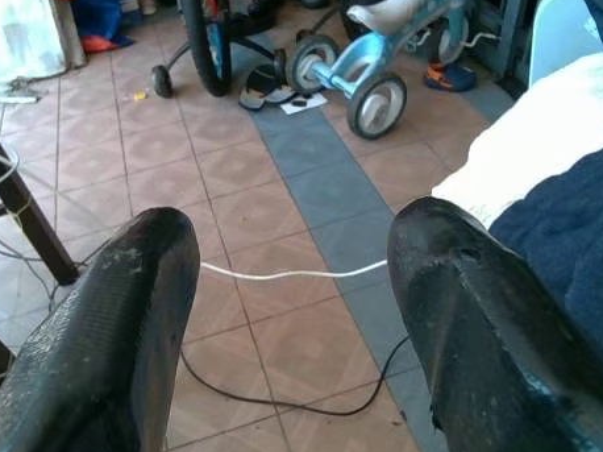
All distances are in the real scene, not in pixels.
Measure the straight-line distance from pixel (181, 153) to pixel (252, 185). Reply in plain English. -> Best guess: 0.26 m.
Quick one: pixel (248, 94) or pixel (545, 103), which is farther out from the camera? Reply in plain English. -> Pixel (248, 94) is more distant.
From where the camera is, is pixel (356, 129) the more distant one compared to pixel (29, 67)? Reply YES or NO. -> NO
Is it pixel (70, 56) or pixel (181, 153) that's closer to the camera? Reply in plain English. -> Closer: pixel (181, 153)
What's the distance from my viewpoint to pixel (252, 185)? Reply in plain English. -> It's 1.35 m away.
